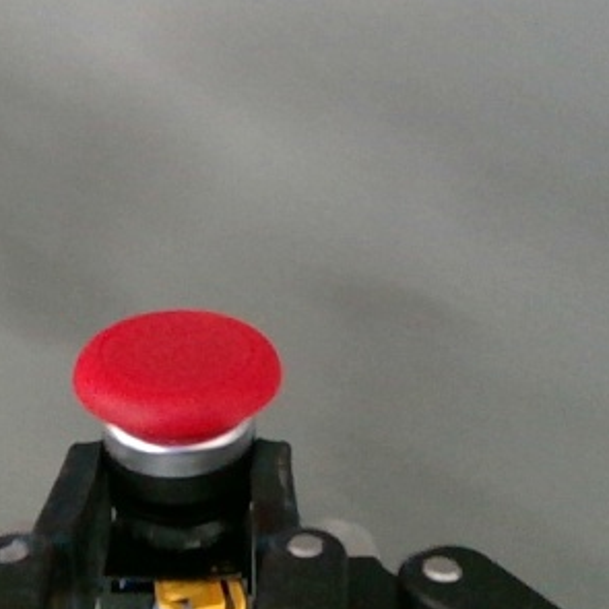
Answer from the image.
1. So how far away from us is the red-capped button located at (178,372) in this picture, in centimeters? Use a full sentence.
The red-capped button located at (178,372) sits 14.3 centimeters from the camera.
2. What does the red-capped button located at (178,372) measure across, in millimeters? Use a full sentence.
The red-capped button located at (178,372) is approximately 38 millimeters in width.
